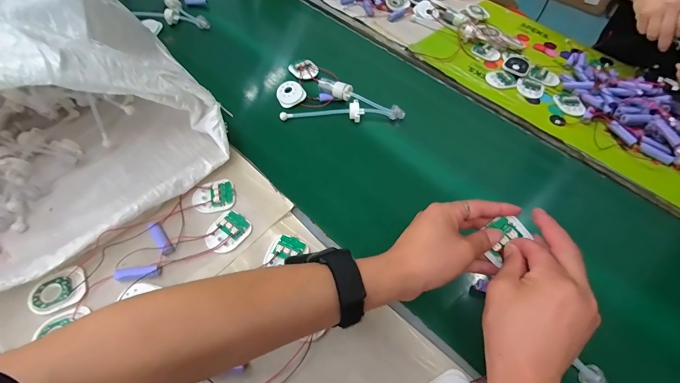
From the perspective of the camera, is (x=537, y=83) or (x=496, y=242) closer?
(x=496, y=242)

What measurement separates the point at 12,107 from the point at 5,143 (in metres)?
0.054

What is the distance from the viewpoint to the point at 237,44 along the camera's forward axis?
3.760 feet

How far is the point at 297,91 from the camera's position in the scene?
0.593 meters

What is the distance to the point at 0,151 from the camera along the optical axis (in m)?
0.470

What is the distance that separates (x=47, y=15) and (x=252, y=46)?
89.3 cm

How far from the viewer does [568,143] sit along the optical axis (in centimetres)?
55.9

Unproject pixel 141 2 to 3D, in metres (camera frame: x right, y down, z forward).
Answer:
(-0.518, -0.493, 0.847)

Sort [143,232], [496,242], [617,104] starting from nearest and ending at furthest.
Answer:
[496,242] < [143,232] < [617,104]

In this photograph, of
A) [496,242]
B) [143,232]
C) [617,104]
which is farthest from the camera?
[617,104]

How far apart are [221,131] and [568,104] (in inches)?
24.61

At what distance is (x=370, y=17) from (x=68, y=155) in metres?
0.648

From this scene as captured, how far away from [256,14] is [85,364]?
119.8cm

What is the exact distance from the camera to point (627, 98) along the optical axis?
0.598 m

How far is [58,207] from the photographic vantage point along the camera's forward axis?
1.527ft

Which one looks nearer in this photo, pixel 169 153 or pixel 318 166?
pixel 169 153

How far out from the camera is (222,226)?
1.416 feet

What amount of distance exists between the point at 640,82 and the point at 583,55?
131 millimetres

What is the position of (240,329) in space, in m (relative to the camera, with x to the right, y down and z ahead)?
(-0.071, 0.097, 0.230)

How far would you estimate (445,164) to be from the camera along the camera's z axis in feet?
2.068

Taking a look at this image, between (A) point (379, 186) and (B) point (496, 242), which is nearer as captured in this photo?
(B) point (496, 242)

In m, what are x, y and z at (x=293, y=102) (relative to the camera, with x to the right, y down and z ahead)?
(-0.085, -0.162, 0.591)

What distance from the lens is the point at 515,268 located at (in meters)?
0.298
